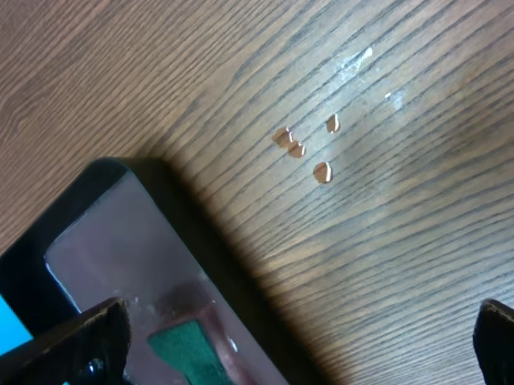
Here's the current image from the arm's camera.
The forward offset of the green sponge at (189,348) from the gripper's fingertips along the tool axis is 11.6 centimeters.
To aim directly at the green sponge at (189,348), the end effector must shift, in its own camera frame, down.
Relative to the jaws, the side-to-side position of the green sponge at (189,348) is 8.2 centimeters left.
